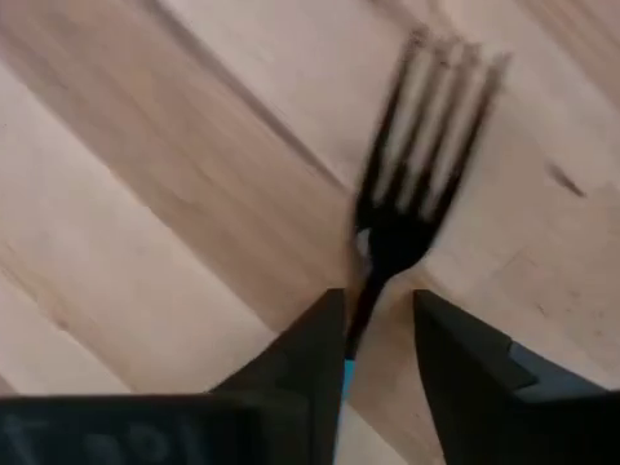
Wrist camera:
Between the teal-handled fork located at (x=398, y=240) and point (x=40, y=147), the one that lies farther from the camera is point (x=40, y=147).
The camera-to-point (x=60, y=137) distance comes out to 0.123 m.
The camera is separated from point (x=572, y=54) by 0.084 m.
